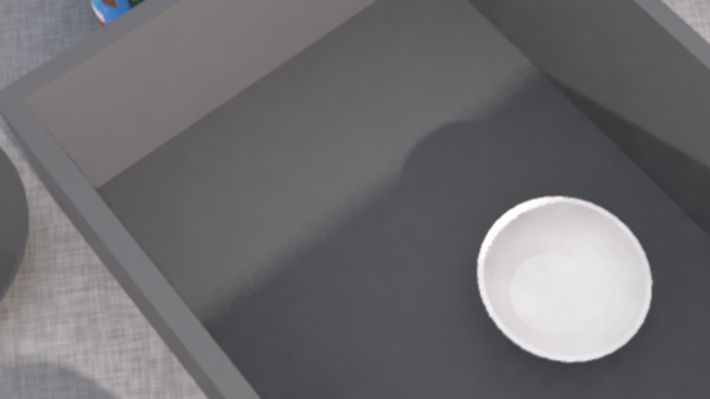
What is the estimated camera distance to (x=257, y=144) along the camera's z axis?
1.989 feet

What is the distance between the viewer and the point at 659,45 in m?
0.52

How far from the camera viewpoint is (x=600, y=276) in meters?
0.57

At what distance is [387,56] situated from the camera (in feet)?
2.08

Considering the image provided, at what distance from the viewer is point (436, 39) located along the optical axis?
641 millimetres

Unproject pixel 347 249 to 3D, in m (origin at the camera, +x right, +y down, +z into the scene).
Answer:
(-0.004, 0.029, 0.579)

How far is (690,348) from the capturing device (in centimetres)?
55.9

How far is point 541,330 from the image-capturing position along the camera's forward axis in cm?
55.7

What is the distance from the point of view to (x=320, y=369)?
0.55 meters
